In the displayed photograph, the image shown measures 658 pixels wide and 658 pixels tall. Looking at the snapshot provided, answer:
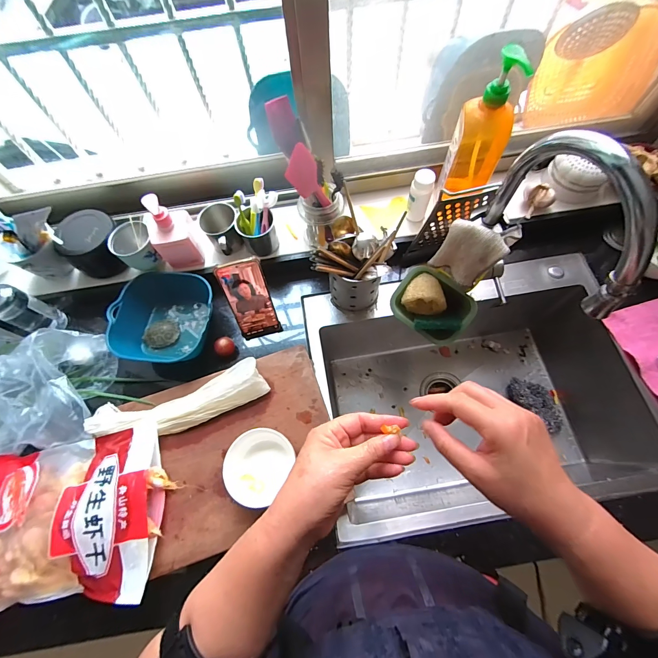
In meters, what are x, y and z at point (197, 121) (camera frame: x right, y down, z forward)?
(-0.291, -0.458, 0.721)

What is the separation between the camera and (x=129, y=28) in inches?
22.50

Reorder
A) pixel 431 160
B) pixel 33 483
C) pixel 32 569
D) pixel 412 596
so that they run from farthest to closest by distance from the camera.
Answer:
pixel 431 160 → pixel 33 483 → pixel 32 569 → pixel 412 596

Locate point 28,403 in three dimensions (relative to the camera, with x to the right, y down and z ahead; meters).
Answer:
(-0.500, 0.125, 0.544)

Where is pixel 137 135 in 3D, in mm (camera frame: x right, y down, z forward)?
(-432, -434, 735)

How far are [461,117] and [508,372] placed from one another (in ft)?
1.929

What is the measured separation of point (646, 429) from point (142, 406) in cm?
89.7

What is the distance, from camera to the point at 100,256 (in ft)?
2.058

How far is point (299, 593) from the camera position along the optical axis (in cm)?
37.4

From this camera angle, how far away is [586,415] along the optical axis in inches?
28.26

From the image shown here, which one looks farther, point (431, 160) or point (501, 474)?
point (431, 160)

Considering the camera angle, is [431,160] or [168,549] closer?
[168,549]

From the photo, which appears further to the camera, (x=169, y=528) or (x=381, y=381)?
(x=381, y=381)

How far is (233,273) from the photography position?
55.3 cm

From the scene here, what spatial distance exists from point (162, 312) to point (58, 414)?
24.6 centimetres

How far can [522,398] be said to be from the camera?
752mm

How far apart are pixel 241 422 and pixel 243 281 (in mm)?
244

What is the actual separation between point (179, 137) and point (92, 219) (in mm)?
290

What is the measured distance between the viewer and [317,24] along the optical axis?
435 mm

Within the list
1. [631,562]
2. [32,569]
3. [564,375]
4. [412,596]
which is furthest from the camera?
[564,375]

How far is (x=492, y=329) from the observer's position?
2.840ft

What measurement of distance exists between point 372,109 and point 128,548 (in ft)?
3.158

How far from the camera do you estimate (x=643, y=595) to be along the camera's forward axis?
232 millimetres
